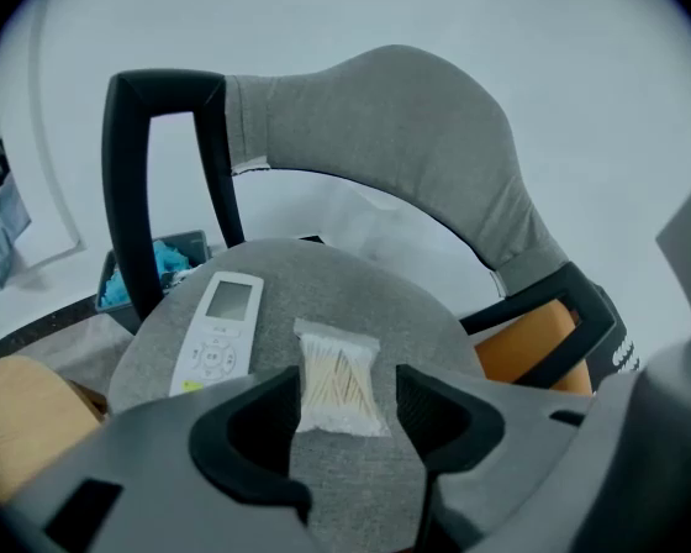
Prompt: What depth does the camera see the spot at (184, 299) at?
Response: roughly 6.0 inches

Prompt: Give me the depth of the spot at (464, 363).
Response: roughly 8.8 inches

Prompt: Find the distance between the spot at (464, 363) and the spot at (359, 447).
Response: roughly 7.5 inches

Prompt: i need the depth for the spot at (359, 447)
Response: roughly 4.6 inches

